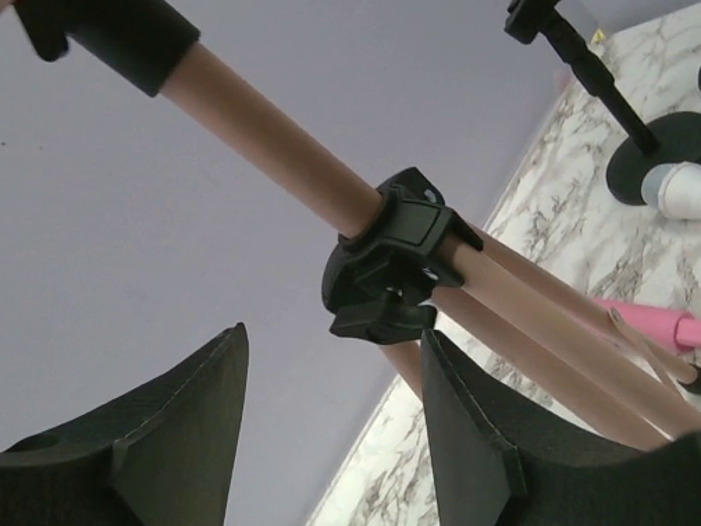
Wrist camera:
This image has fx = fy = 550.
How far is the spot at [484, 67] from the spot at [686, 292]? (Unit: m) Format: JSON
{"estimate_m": 0.423}
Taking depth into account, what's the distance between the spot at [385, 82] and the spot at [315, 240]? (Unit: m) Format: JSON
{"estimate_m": 0.215}
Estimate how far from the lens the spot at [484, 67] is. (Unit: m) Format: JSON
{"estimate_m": 0.736}
